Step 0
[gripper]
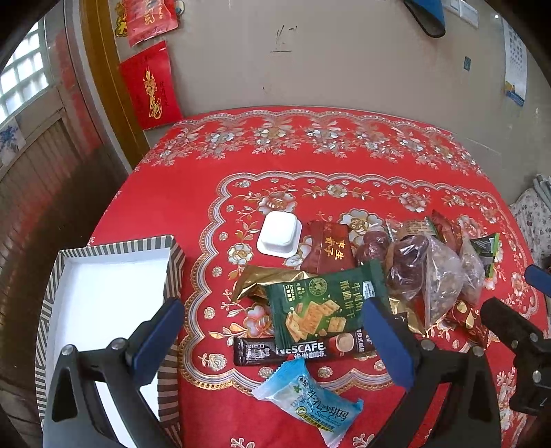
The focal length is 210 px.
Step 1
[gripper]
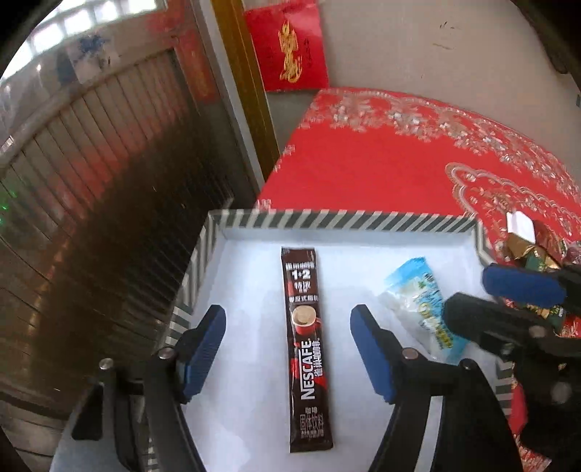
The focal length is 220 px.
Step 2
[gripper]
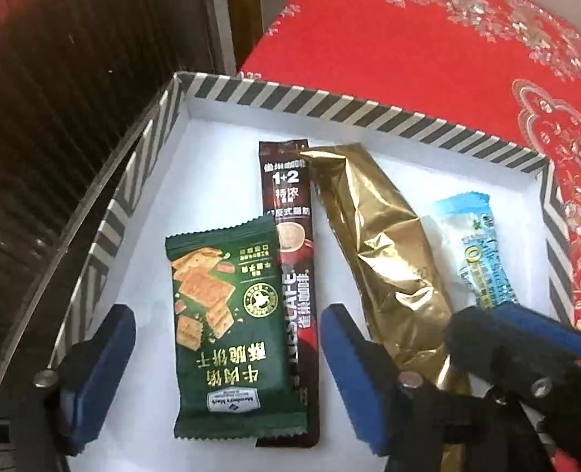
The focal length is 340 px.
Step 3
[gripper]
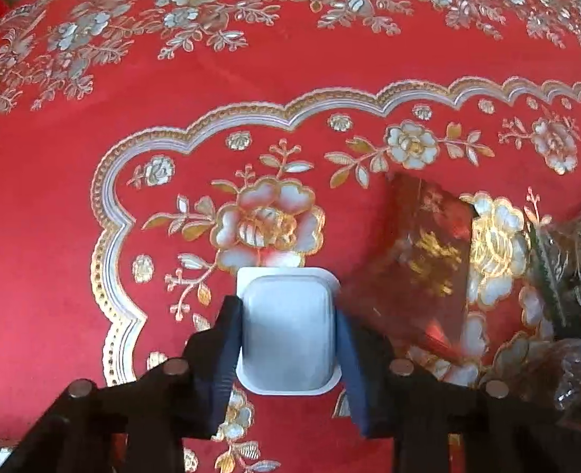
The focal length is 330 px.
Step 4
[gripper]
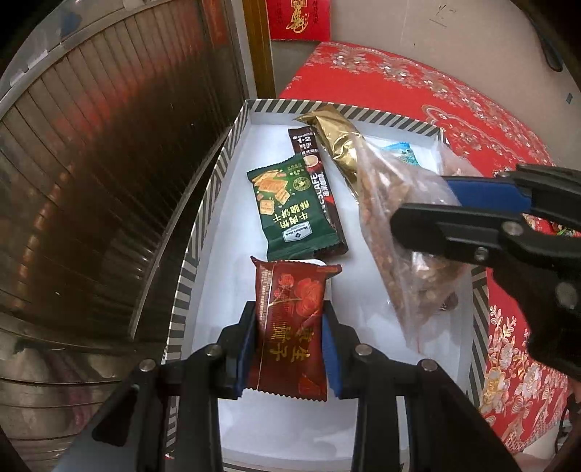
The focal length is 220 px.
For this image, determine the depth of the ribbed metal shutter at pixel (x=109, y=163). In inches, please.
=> That's 9.2 inches.
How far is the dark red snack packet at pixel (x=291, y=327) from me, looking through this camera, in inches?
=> About 4.0 inches.
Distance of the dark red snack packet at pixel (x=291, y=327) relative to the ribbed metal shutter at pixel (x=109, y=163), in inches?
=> Roughly 13.4 inches in a straight line.
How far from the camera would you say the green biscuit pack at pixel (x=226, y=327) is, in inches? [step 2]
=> Estimated at 5.3 inches.
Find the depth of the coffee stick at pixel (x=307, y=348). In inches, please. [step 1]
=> Roughly 5.1 inches from the viewpoint.
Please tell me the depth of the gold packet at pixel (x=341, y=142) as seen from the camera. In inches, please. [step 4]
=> Its depth is about 6.6 inches.
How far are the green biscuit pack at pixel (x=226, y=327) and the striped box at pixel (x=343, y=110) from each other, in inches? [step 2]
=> My estimate is 4.6 inches.
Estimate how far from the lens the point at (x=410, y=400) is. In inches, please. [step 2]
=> 2.7 inches, roughly.
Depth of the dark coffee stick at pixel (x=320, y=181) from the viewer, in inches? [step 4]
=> Looks like 7.1 inches.
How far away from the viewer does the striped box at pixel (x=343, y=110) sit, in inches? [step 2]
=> Depth: 6.4 inches.
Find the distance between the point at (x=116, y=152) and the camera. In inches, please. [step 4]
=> About 9.5 inches.
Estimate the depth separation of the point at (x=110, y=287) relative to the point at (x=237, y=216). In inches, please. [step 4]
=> The point at (x=110, y=287) is farther by 4.3 inches.
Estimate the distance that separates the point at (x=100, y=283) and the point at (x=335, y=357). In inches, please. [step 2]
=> Roughly 3.9 inches in a straight line.
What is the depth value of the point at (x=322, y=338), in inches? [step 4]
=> Approximately 3.9 inches.
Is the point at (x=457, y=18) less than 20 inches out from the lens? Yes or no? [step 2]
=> Yes
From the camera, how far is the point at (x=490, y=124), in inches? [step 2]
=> 8.4 inches from the camera.
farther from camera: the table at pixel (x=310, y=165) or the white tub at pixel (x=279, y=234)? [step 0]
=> the table
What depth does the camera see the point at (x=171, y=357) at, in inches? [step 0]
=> Estimated at 5.7 inches.
